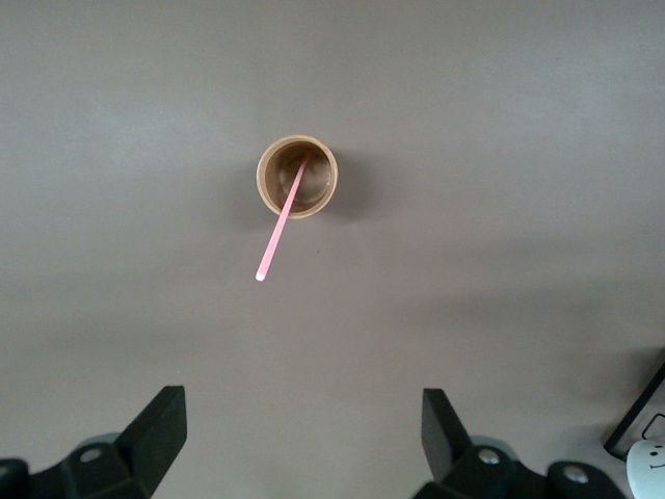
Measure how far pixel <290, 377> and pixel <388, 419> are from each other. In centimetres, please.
15.6 cm
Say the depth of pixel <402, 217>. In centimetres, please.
53.0 cm
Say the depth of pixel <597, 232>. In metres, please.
0.531 m
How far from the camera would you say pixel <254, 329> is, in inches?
22.2 in
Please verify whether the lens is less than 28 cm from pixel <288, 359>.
no
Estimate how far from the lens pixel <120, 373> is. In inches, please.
22.8 in
